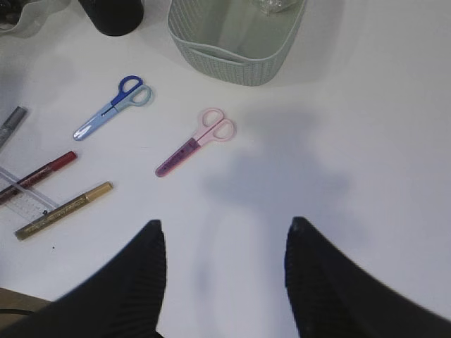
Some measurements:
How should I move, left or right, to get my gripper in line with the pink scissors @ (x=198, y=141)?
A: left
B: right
A

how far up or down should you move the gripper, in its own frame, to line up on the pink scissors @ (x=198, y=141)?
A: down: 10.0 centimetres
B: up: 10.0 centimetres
A

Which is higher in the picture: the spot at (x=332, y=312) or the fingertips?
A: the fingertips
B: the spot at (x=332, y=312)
A

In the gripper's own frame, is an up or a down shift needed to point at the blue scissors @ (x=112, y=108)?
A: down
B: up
A

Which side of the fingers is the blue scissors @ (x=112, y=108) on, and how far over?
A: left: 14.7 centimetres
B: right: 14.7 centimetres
A

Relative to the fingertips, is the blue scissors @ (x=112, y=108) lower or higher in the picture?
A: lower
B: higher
B

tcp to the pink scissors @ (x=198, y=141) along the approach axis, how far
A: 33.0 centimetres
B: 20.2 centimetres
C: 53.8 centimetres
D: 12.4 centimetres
A

